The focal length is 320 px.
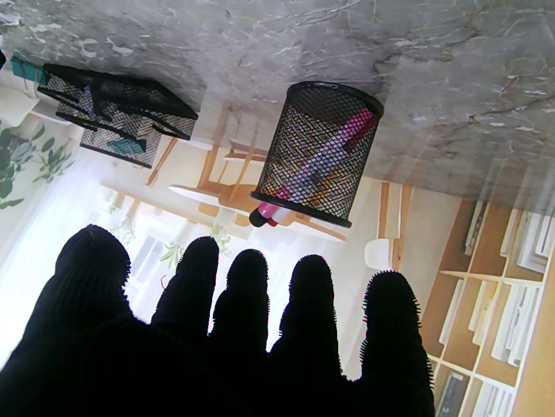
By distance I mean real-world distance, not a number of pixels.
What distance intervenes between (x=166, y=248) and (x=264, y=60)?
1.690 feet

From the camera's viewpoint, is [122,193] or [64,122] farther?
[64,122]

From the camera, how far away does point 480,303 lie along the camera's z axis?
44.0cm

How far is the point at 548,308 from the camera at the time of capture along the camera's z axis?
0.421m

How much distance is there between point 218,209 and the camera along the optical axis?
0.631 meters

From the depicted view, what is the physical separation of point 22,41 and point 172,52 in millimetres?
234

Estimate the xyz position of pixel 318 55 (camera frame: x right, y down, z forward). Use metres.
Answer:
(0.025, -0.098, 0.209)

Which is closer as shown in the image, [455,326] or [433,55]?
[433,55]

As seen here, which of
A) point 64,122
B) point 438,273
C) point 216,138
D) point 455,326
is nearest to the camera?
point 455,326

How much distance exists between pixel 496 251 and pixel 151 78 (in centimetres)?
48.9

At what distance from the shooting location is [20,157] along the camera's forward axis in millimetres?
903

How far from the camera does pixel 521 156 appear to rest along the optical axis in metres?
0.285

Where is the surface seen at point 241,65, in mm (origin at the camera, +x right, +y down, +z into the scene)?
(-29, -115, 253)

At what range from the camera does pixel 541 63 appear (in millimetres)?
166

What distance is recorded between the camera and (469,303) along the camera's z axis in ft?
1.456

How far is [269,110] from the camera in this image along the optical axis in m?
0.350

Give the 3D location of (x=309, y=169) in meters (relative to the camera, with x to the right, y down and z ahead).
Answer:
(0.024, -0.031, 0.259)

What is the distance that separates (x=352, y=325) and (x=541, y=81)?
377mm

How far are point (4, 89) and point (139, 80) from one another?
92.8cm

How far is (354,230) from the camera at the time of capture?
1.725ft

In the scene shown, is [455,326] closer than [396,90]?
No

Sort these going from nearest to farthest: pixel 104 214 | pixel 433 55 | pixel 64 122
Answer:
pixel 433 55
pixel 104 214
pixel 64 122

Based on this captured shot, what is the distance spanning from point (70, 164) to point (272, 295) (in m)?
0.736
